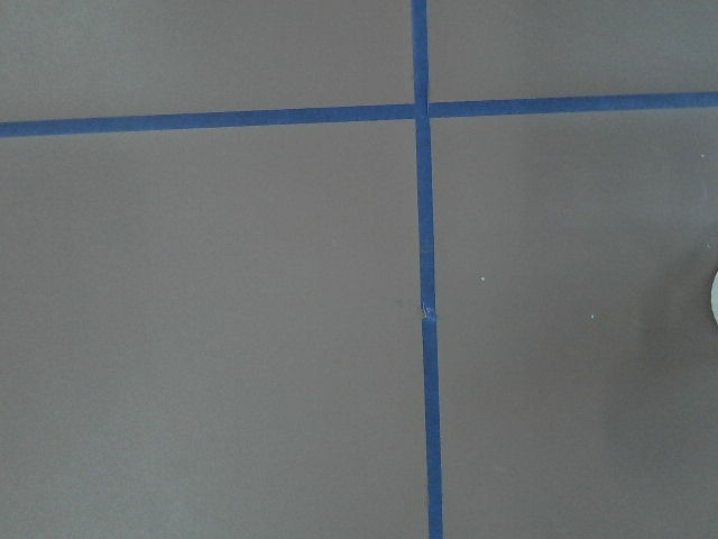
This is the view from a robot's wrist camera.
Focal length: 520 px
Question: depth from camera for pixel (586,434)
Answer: I'd estimate 14.1 inches.

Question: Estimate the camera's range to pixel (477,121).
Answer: About 13.5 inches.

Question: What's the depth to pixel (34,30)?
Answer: Maybe 13.5 inches.

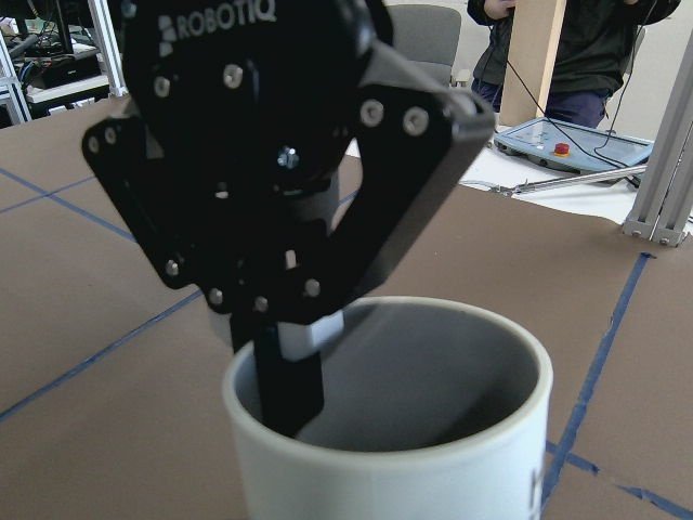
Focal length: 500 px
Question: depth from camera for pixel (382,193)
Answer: I'd estimate 4.7 inches.

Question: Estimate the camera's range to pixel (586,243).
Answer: About 25.4 inches.

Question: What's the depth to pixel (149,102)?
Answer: Maybe 5.9 inches.

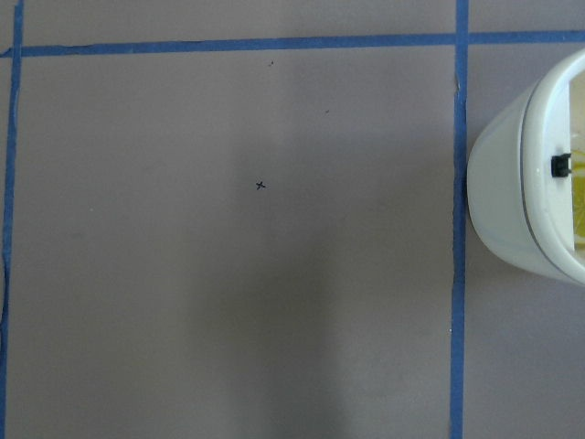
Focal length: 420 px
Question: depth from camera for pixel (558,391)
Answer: I'd estimate 13.2 inches.

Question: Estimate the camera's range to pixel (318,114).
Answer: About 14.3 inches.

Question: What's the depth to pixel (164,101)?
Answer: Maybe 14.9 inches.

